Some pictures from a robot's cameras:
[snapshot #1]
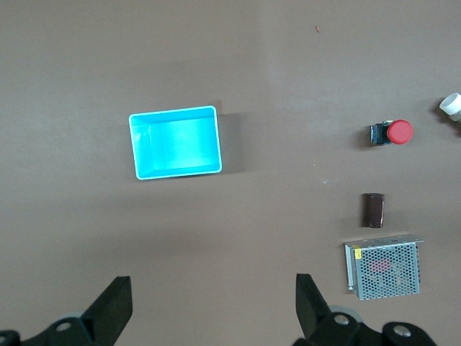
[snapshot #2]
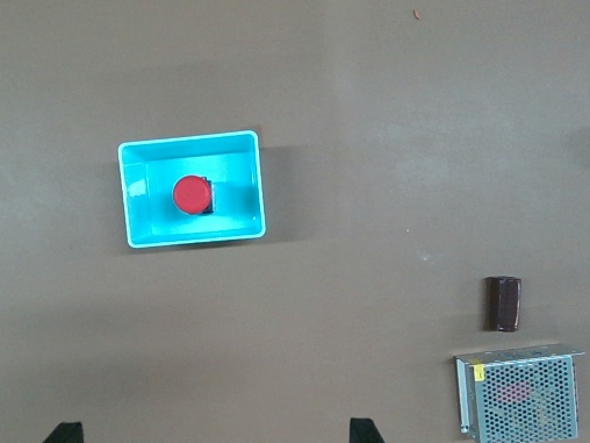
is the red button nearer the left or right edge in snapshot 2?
left

